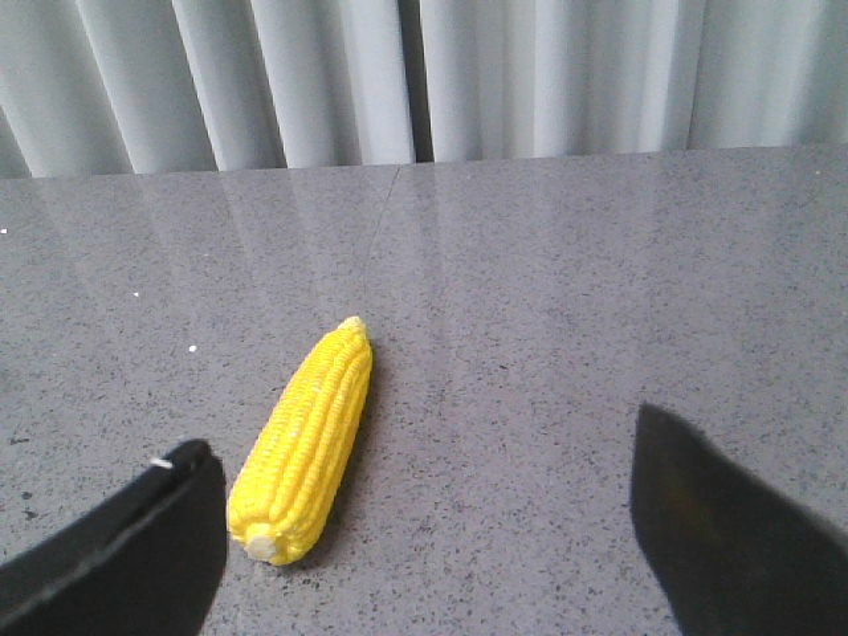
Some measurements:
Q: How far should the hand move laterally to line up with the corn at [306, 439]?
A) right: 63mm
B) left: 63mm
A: B
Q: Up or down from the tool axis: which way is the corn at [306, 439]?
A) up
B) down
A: B
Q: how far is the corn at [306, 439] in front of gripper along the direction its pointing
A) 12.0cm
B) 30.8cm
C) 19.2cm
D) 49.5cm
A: C
